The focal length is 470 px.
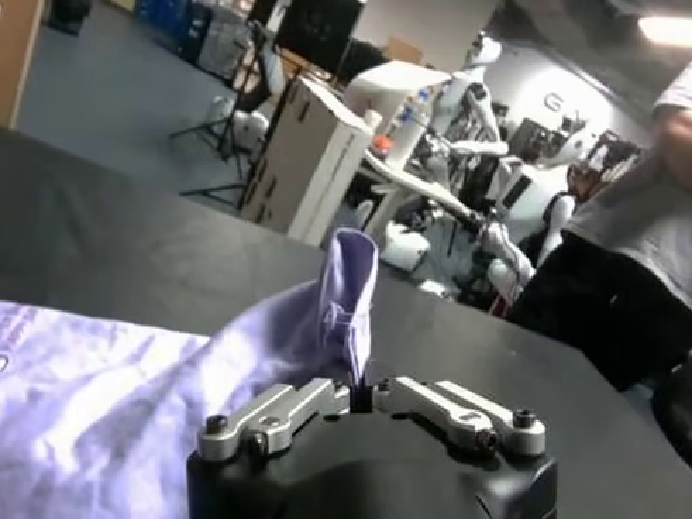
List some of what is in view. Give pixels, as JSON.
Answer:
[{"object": "raised lavender cloth", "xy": [340, 305]}]

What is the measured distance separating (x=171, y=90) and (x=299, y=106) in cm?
302.9

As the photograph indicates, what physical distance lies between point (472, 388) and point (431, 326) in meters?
0.11

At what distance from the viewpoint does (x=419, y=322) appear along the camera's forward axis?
621 millimetres

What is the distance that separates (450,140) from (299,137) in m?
1.61

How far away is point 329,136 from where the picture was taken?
1.30 m

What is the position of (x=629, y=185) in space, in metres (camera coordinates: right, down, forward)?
(0.658, -0.172, 1.077)

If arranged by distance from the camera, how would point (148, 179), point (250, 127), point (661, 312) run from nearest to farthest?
point (661, 312), point (148, 179), point (250, 127)

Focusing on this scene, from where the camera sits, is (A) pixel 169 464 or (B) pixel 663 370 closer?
(A) pixel 169 464

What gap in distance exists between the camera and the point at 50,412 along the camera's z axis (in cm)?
25.0

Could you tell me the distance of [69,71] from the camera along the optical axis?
329.0cm

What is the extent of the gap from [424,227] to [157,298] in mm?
2108

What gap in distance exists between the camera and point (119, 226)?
0.46 m

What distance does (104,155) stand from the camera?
2.45 m

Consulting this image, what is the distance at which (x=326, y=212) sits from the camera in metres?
1.39

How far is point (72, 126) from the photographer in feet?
8.43

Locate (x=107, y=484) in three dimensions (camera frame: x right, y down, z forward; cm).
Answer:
(-12.0, 11.3, 22.9)

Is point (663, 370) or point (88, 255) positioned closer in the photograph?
point (88, 255)
